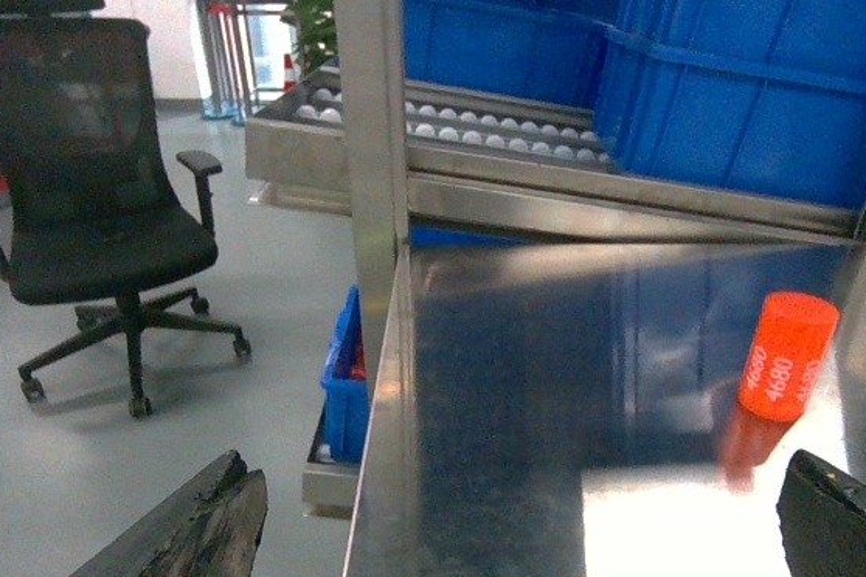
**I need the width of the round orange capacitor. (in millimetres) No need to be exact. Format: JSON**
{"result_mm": 47}

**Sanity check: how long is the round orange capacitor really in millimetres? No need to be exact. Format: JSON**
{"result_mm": 93}

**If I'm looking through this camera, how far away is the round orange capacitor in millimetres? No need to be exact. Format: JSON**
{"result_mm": 416}

